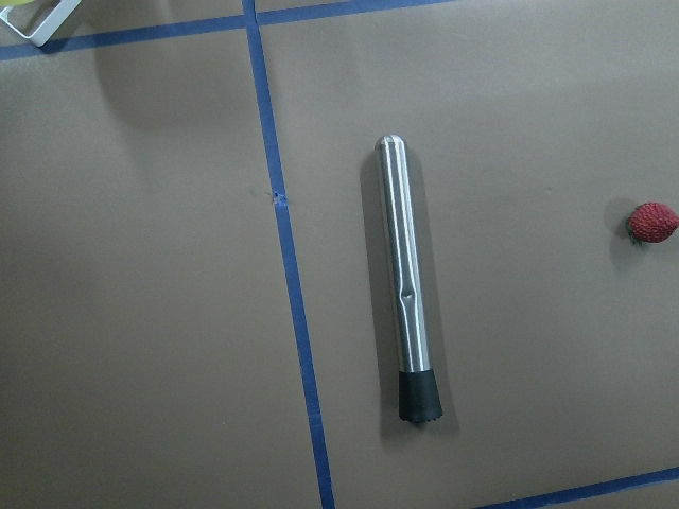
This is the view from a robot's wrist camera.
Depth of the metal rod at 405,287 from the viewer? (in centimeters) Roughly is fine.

35 centimeters

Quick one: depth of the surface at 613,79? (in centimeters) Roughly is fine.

39 centimeters

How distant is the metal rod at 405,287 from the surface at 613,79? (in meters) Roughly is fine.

0.23 meters

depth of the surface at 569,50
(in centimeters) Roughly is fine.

38 centimeters

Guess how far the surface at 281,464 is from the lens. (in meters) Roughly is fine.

0.37 meters

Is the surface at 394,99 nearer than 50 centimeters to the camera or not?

yes

